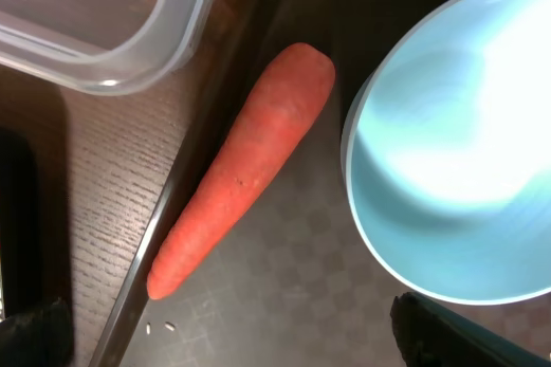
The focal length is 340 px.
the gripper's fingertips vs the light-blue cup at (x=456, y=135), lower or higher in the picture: lower
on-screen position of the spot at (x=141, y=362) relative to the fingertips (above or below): below
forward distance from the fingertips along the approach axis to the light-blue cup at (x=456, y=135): 0.091 metres
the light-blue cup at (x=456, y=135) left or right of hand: right
